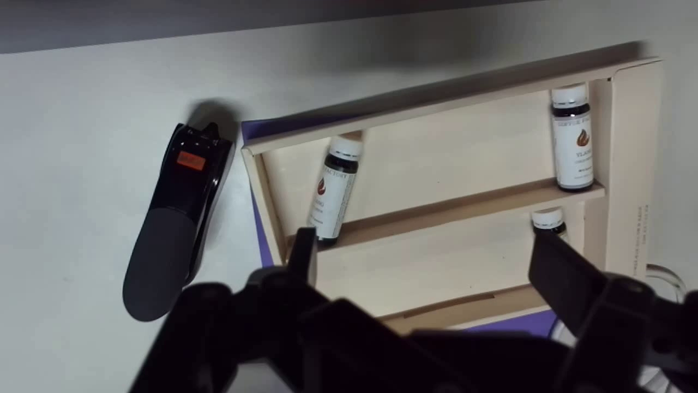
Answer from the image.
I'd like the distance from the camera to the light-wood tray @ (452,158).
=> 0.302m.
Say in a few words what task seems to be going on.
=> Placing or picking bottles in a box
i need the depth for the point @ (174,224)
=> 0.235m.
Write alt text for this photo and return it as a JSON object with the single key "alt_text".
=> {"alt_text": "Overhead view of a black robot gripper above a shallow cream box holding small white-capped bottles, with a black handheld object lying beside it on a pale surface."}
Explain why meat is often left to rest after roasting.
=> Resting lets the juices redistribute and thicken slightly, so less liquid runs out when the meat is cut.
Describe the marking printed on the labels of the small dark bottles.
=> The white labels carry an orange-red, flame-like or drop-shaped logo along with some dark text.
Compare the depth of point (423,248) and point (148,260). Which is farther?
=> Point (423,248).
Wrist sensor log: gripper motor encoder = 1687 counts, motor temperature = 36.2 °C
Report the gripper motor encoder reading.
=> The gripper motor encoder reads 1687 counts.
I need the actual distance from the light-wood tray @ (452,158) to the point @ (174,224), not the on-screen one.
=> 0.198m.
